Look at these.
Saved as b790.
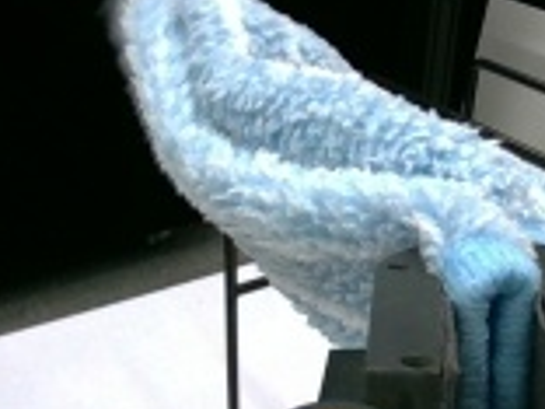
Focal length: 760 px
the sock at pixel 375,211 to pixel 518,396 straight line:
4.6 cm
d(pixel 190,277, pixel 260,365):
129.5 cm
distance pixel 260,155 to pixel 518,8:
167.4 cm
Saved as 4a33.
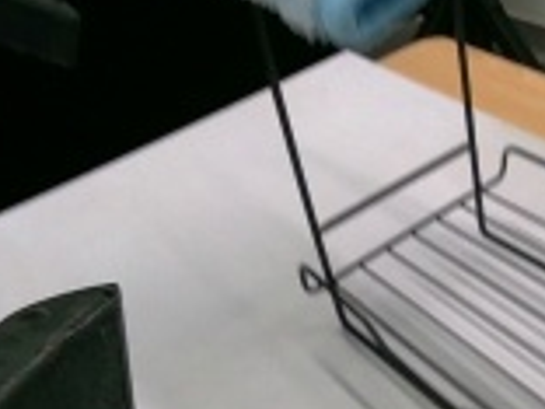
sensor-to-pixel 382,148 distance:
55.6 cm
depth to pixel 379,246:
46.3 cm
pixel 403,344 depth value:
39.0 cm
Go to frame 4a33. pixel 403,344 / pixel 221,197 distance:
20.9 cm
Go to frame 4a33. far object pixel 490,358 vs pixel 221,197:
pixel 221,197
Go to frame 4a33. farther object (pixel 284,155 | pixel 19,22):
pixel 284,155
